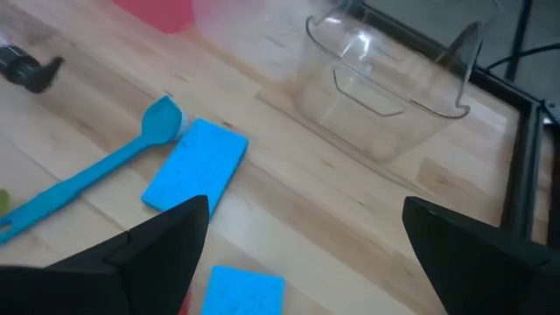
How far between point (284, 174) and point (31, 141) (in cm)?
28.1

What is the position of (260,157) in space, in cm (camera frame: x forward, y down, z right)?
(33.1, 0.0, -2.3)

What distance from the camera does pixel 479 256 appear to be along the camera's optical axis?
7.2 centimetres

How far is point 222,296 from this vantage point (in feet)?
0.826

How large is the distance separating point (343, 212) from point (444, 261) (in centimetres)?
23.1

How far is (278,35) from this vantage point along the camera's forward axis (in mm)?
417

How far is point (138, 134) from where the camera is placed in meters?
0.327

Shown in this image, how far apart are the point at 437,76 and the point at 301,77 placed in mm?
218

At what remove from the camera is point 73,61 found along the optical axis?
0.361 metres

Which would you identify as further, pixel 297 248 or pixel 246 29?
pixel 246 29

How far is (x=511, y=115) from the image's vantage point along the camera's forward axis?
15.68 inches

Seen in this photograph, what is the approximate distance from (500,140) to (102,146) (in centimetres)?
49.8

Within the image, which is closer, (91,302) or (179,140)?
(91,302)

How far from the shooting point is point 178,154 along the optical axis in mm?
305

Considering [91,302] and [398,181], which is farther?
[398,181]

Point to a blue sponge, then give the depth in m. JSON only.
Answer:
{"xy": [196, 164], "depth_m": 0.303}

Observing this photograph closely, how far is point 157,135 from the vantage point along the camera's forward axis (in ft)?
0.997

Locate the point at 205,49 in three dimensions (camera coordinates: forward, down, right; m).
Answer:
(0.392, -0.151, -0.104)
